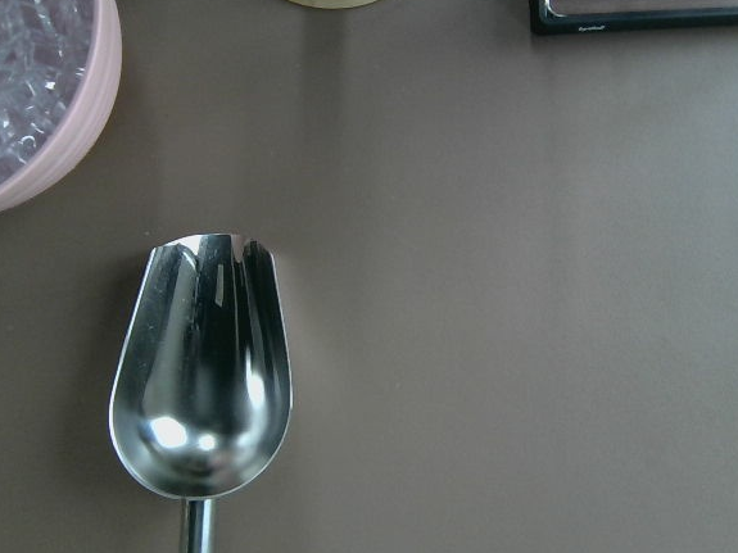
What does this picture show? A shiny metal scoop lies on a plain brownish-grey surface, with a pink container of clear pieces at the upper left and parts of a yellowish object and a black-edged object along the top.
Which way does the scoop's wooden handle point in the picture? The handle is metal, pointing down.
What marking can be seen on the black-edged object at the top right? It has small, light-coloured lettering on its dark edge.
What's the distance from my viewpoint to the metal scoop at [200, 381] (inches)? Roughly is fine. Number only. 13
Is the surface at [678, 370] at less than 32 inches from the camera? Yes.
